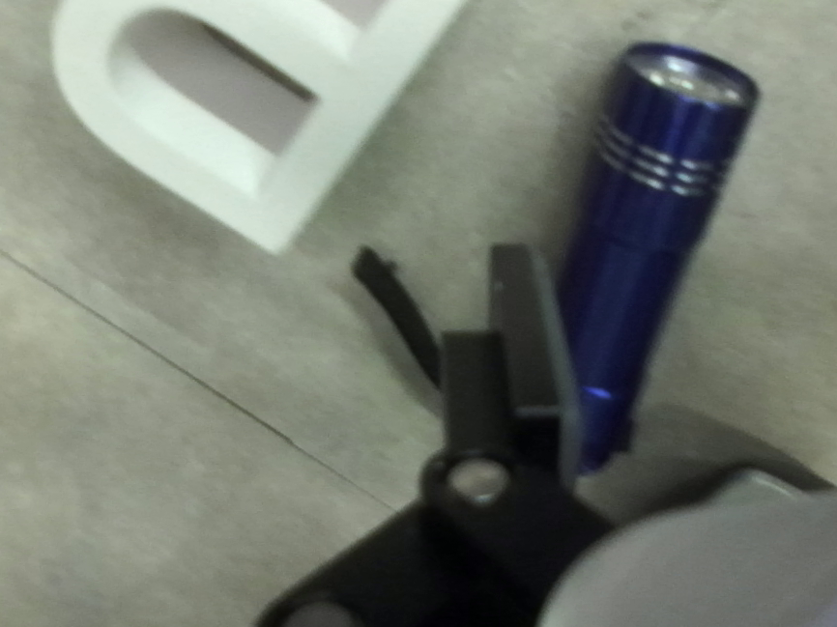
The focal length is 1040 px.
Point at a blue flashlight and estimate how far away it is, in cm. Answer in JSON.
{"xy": [648, 228], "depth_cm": 18.8}
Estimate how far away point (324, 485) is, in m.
0.255
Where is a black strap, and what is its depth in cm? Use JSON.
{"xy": [396, 302], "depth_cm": 22.1}
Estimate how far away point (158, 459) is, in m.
0.257
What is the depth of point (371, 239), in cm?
21.7
